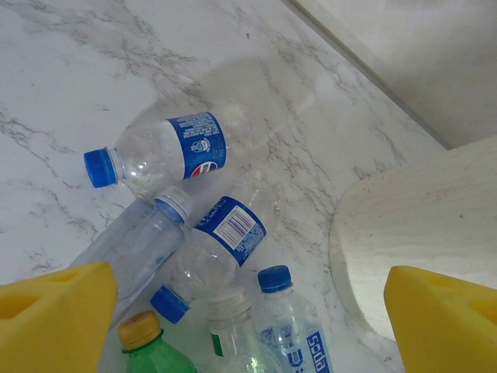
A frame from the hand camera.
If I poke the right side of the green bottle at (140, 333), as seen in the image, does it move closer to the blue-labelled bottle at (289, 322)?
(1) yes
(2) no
(2)
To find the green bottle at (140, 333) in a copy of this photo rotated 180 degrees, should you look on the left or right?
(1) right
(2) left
(1)
